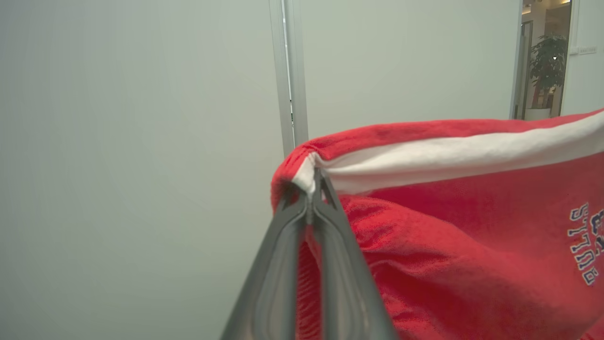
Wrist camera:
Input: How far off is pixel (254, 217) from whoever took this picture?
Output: 50.8 centimetres
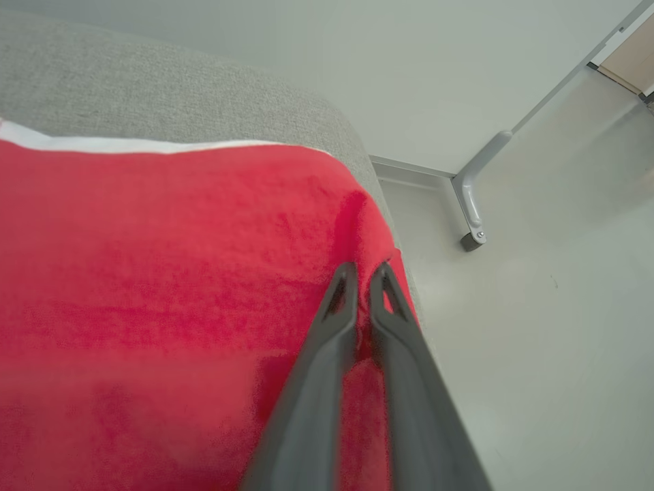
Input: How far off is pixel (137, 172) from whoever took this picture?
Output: 16.6 centimetres
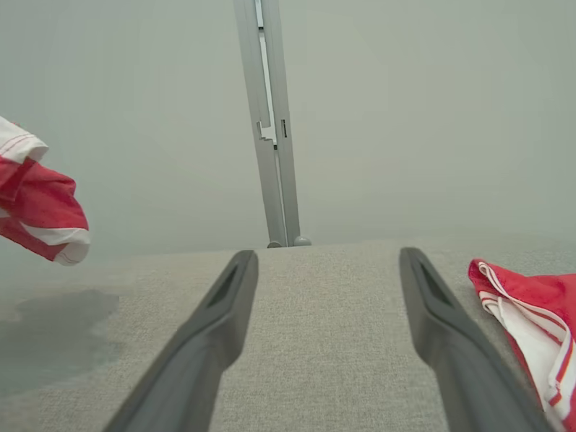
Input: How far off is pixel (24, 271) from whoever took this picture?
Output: 49.6 centimetres
